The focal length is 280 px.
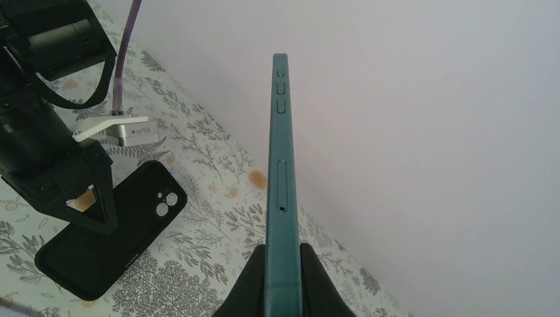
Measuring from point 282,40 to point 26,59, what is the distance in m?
0.314

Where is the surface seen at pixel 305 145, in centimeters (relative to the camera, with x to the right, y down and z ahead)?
(4.3, -2.7, 50.4)

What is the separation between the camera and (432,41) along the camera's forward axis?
34.9cm

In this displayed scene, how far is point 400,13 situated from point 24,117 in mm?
402

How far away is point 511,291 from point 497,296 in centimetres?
2.5

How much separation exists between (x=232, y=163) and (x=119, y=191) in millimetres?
225

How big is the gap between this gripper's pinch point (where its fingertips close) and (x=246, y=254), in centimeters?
36.5

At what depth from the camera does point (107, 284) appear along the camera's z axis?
0.986 ft

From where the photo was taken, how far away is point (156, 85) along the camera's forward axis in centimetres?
52.3

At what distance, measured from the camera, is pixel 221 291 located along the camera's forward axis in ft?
1.263

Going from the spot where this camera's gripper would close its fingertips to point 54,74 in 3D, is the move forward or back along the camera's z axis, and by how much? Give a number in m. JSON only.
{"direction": "forward", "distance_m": 0.130}

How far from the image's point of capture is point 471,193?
0.416 metres

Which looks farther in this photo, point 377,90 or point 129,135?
point 377,90

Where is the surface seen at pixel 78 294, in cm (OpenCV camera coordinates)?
(-20.4, 13.5, 28.3)

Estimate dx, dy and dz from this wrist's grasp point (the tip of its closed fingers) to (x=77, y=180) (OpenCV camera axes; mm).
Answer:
(-182, -17, 153)

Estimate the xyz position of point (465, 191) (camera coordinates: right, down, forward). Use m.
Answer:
(0.275, 0.046, 0.418)

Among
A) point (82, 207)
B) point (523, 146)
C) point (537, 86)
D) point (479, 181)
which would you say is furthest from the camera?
point (479, 181)

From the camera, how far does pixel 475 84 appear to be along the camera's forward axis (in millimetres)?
350

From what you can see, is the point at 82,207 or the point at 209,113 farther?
the point at 209,113

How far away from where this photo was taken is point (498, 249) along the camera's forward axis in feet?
1.436

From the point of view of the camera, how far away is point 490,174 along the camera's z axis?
392 millimetres

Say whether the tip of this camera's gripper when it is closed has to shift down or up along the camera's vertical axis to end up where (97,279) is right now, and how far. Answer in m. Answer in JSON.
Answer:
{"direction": "down", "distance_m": 0.091}

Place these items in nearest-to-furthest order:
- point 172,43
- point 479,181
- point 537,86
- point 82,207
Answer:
1. point 82,207
2. point 537,86
3. point 479,181
4. point 172,43

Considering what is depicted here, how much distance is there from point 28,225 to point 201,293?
0.210m

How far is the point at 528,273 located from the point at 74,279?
2.014 feet

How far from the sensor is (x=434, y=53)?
0.354m

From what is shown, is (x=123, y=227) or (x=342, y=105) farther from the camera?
(x=342, y=105)
